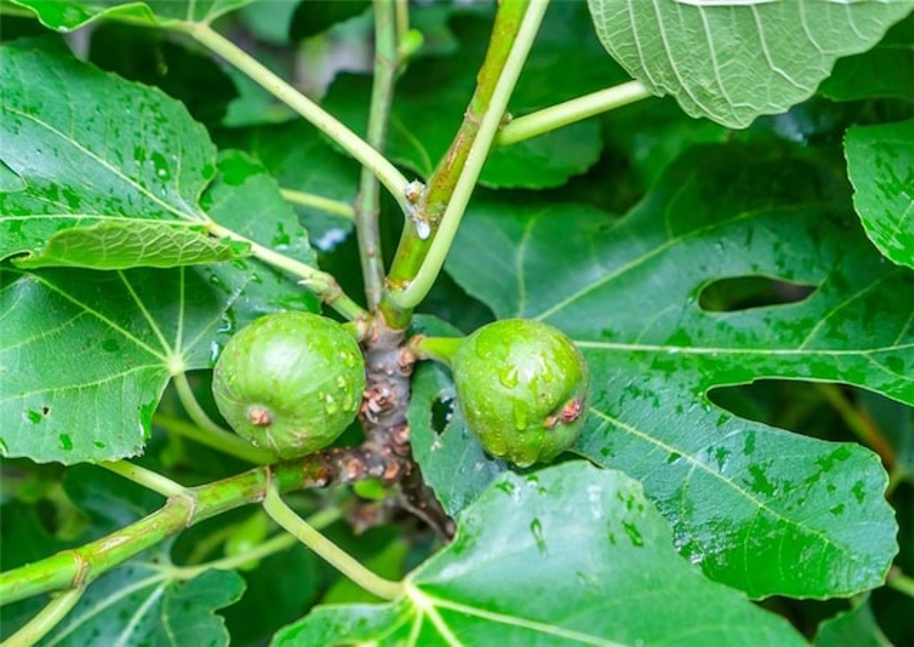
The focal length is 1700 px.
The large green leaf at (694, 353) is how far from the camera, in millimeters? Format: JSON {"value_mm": 525}
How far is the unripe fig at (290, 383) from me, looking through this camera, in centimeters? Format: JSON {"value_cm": 45.0}
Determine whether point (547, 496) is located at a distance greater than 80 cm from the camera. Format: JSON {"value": false}
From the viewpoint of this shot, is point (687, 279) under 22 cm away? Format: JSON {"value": false}
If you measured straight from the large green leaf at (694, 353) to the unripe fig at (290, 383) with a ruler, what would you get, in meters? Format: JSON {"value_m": 0.140}
